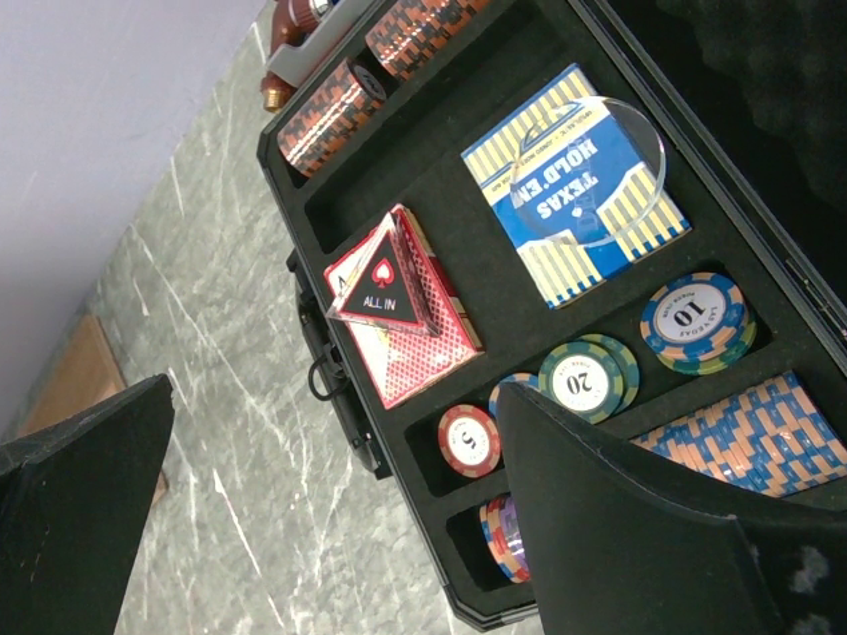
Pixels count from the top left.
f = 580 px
Align with the red poker chip near (466, 428): left or right? Right
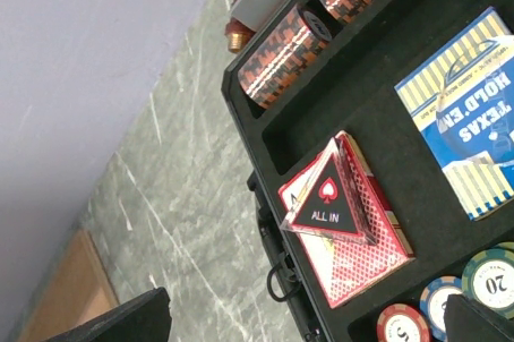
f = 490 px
Align with the red poker chip near (403, 330): left or right? Right
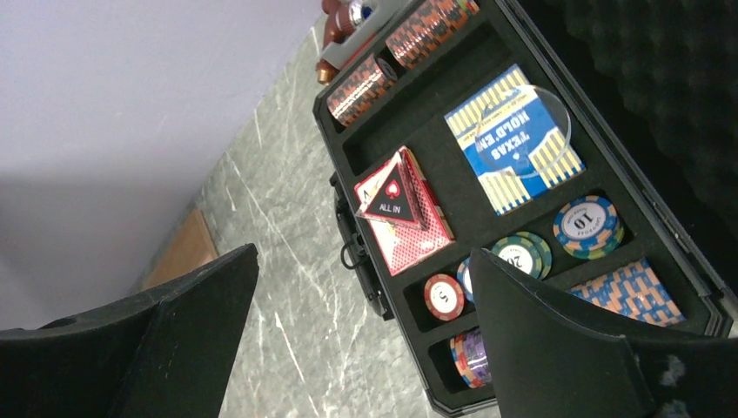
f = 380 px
Align with the red poker chip near (444, 292): left or right? Right
